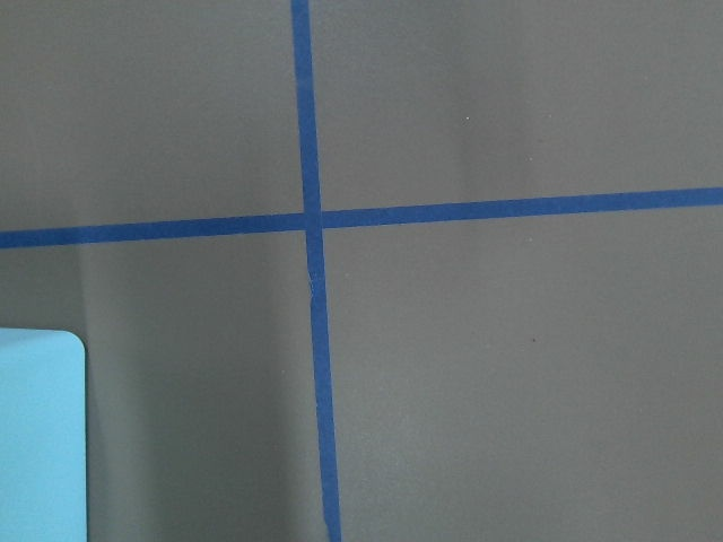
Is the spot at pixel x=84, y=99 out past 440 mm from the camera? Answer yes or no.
No

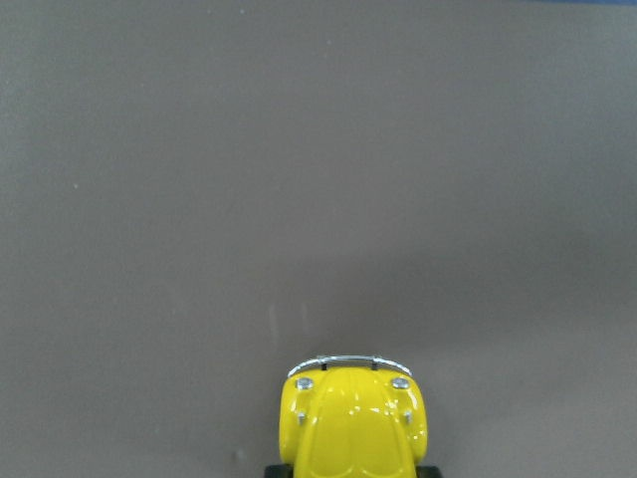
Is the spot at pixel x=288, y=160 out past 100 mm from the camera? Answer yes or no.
Yes

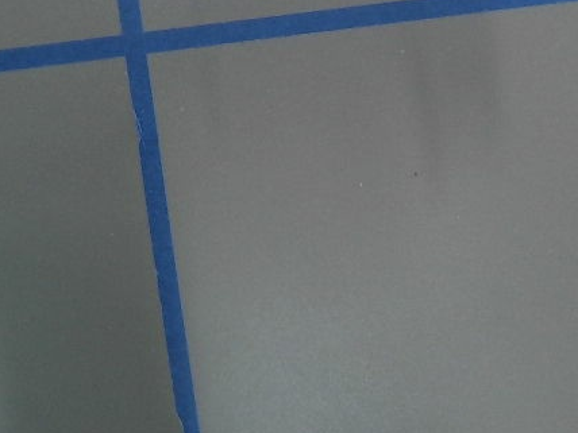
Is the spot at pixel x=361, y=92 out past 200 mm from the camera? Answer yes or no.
Yes

